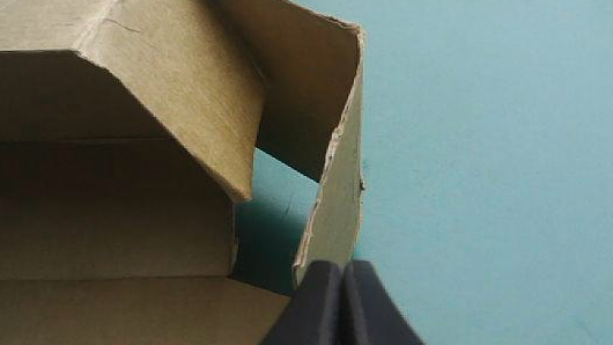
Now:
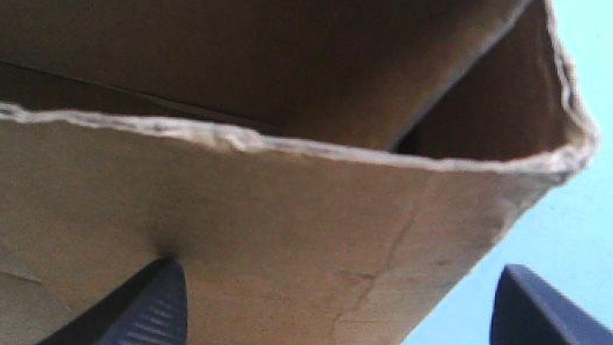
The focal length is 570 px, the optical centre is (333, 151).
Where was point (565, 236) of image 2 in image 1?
[375, 124]
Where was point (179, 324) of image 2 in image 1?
on the gripper
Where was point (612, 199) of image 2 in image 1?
[401, 94]
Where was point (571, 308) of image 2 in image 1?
on the gripper
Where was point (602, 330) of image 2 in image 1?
on the gripper
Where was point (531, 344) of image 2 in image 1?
on the gripper
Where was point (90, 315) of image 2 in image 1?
on the gripper
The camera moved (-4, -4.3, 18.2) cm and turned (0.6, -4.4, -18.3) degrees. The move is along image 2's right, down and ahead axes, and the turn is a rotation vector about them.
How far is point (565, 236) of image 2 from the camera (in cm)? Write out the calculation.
In image 1: (375, 124)
Lens distortion: small
Corrected for the turn = (375, 124) rotated by (-0.6, 4.4, 18.3) degrees = (424, 151)
Disparity in x = 424 - 565 = -141 px
Pixels from centre = 424 - 333 = 91 px
Depth = (focal length * move right - pixels from centre * move ahead) / disparity = (570 * (-4) - 91 * 18.2) / (-141) = (-2280 - 1656.2) / (-141) = -3936.2 / (-141) = 27.9 cm
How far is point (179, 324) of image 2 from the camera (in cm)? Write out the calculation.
In image 1: it moves with the camera, so can't triangulate
Estimated depth ~ 11.7 cm
